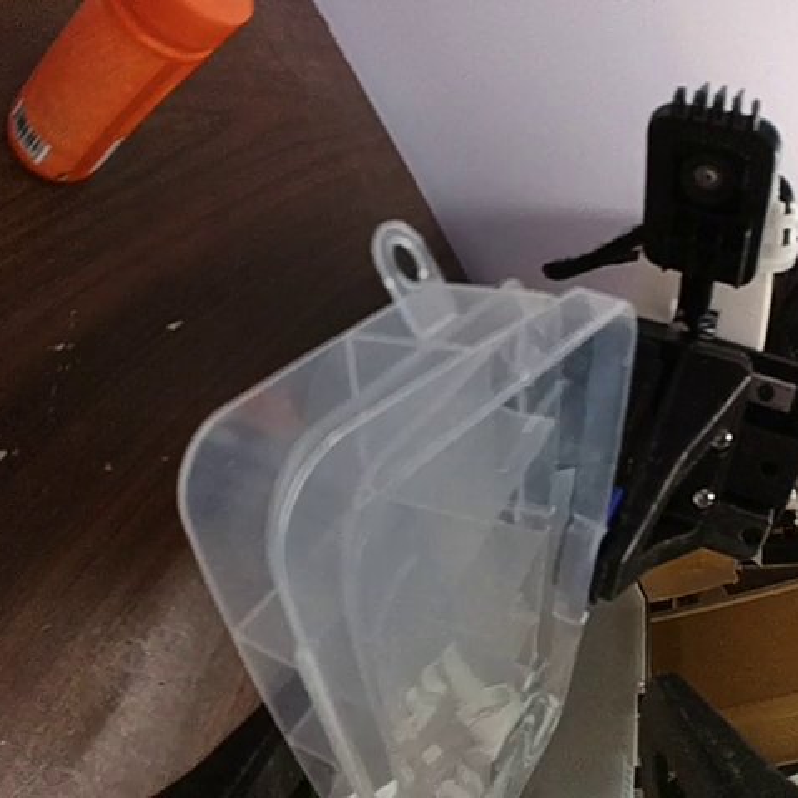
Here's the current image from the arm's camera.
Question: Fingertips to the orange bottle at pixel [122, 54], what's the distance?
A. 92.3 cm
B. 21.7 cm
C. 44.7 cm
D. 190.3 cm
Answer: B.

